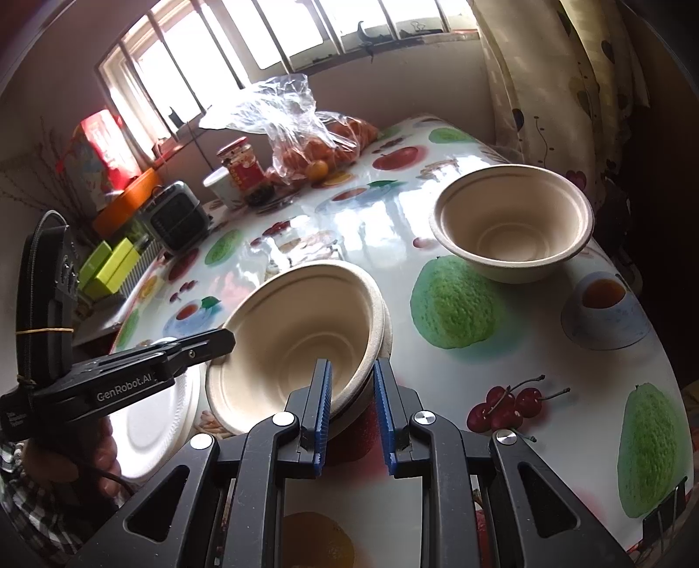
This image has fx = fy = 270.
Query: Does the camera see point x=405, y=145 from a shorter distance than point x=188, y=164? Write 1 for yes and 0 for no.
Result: 1
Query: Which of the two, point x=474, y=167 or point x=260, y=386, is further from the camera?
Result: point x=474, y=167
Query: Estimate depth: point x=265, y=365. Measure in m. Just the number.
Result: 0.19
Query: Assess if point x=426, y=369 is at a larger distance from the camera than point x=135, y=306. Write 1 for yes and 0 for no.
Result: 0
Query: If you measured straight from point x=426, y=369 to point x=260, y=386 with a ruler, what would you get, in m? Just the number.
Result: 0.12
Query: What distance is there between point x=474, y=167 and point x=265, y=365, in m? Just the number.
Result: 0.33
